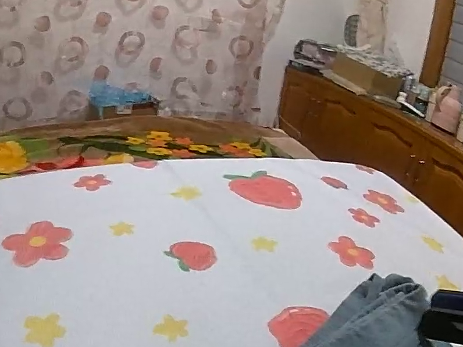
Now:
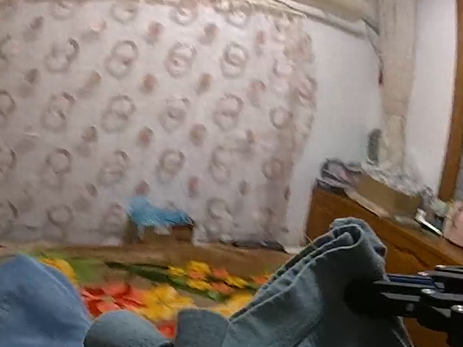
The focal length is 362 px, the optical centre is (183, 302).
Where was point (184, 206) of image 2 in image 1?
[147, 86]
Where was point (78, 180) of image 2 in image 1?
[33, 71]
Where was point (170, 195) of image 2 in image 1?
[131, 76]
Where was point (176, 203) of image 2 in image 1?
[138, 83]
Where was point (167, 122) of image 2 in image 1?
[126, 5]
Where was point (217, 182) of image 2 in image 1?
[181, 62]
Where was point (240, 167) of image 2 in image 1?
[206, 47]
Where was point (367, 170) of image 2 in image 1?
[343, 50]
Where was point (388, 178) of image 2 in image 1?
[366, 59]
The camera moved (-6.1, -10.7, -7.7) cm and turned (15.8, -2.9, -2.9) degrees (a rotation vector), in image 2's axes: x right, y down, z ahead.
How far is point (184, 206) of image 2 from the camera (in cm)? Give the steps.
Match in image 1: (147, 86)
Lens distortion: too large to triangulate
Depth ~ 201.5 cm
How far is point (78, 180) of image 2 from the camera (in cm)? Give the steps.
Match in image 1: (33, 71)
Lens distortion: too large to triangulate
Depth ~ 181.6 cm
